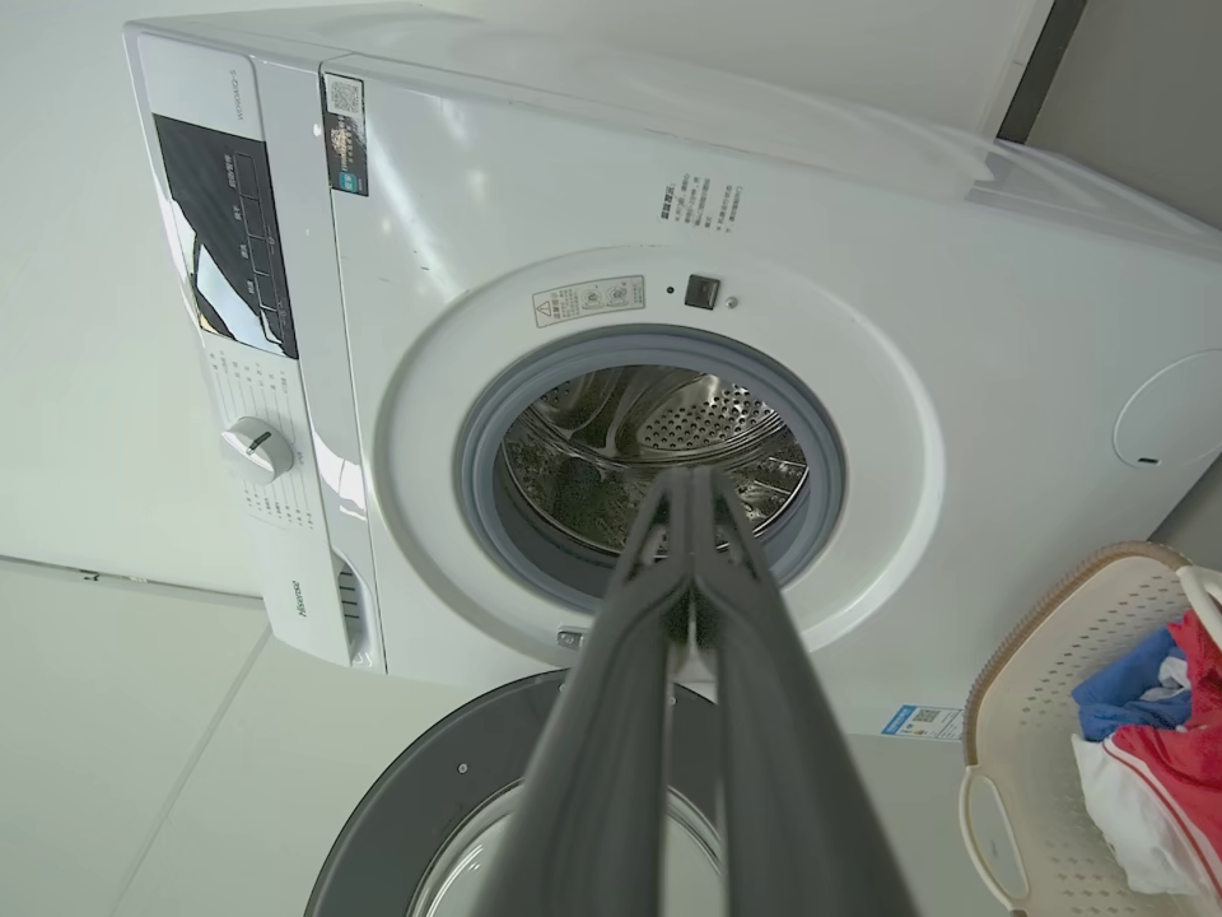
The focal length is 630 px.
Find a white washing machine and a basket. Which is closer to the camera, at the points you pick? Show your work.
White washing machine: at (570, 263), depth ~ 42.2 cm
Basket: at (1029, 817), depth ~ 54.7 cm
Comparison: 42.2 < 54.7
Closer to the camera: white washing machine
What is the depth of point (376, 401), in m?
0.476
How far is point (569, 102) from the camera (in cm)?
36.7
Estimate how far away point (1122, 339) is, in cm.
44.3
